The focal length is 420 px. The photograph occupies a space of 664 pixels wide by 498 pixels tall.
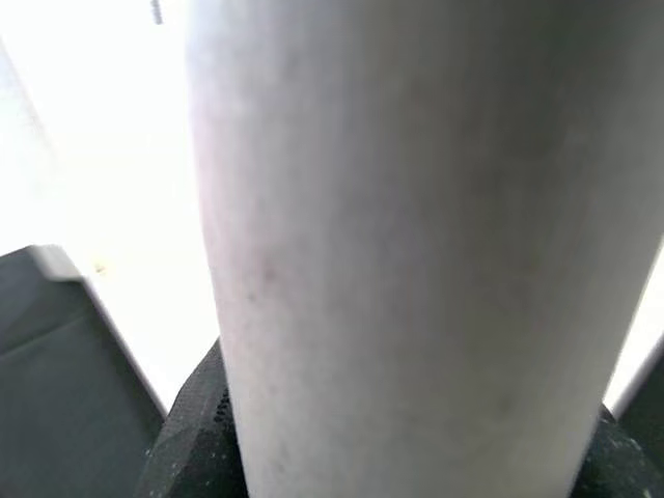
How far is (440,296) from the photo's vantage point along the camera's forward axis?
0.044 m

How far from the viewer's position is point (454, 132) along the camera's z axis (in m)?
0.038

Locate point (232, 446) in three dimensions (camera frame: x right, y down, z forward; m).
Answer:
(-0.015, 0.030, 0.063)

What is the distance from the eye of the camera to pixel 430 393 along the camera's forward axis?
4.9 centimetres

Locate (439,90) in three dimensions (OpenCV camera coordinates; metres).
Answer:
(0.009, -0.014, 0.037)

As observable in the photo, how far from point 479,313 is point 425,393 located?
0.012m

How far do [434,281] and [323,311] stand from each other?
1.3 centimetres

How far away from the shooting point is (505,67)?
0.036 m

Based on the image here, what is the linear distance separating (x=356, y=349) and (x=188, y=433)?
0.032 metres

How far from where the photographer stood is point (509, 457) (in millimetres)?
55

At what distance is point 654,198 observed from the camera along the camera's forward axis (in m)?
0.044

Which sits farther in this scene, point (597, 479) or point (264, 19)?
point (597, 479)

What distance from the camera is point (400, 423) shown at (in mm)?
52

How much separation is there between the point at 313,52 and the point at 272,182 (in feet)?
0.043

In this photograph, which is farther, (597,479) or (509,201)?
(597,479)

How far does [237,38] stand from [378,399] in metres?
0.042

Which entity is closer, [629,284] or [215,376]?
[629,284]

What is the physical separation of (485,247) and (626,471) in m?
0.047

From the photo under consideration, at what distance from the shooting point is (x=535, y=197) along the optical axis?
40 mm

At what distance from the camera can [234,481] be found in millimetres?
62

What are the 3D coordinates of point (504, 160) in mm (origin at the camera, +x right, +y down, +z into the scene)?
(16, -8, 39)
